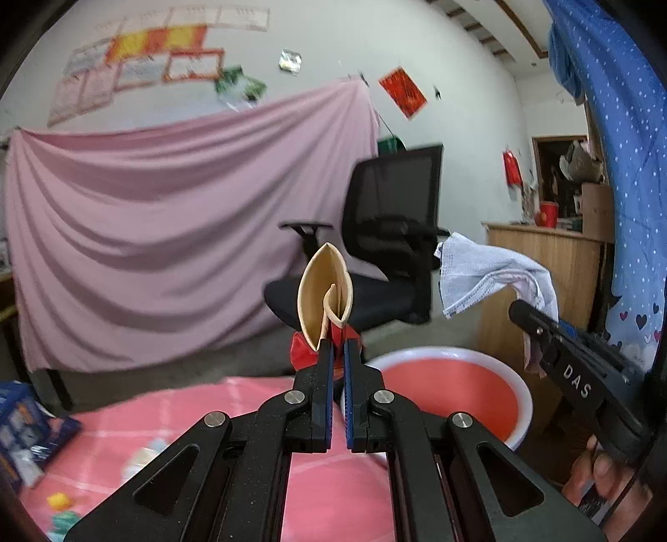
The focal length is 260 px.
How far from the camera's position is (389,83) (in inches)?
48.83

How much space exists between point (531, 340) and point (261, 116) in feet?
3.89

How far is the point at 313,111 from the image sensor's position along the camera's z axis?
102.8 centimetres

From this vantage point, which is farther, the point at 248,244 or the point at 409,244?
the point at 248,244

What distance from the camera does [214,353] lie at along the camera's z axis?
3.439 ft

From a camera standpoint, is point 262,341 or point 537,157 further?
point 537,157

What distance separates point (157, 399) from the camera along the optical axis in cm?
27.2

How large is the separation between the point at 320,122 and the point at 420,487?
1.30m

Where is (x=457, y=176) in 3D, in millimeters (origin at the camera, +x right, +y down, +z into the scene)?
(928, -788, 1663)

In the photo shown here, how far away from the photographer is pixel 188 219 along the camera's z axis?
84.7cm

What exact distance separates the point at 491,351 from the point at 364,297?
1.643 ft

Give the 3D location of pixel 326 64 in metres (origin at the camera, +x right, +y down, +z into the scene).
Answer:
(-0.047, -1.187, 1.027)

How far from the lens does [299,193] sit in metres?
1.07

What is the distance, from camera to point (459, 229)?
68.69 inches

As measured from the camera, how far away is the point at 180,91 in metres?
0.73

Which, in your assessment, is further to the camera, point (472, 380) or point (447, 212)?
point (447, 212)

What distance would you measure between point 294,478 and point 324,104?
4.473 ft

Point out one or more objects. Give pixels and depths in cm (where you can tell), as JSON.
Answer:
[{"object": "squashed paper cup", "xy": [323, 292]}, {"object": "black office chair", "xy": [392, 234]}, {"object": "pink checked tablecloth", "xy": [167, 417], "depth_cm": 24.3}, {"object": "hanging pink sheet", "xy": [167, 229], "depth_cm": 80.8}, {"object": "blue dotted cloth", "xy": [617, 125]}, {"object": "blue box", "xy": [25, 430]}]
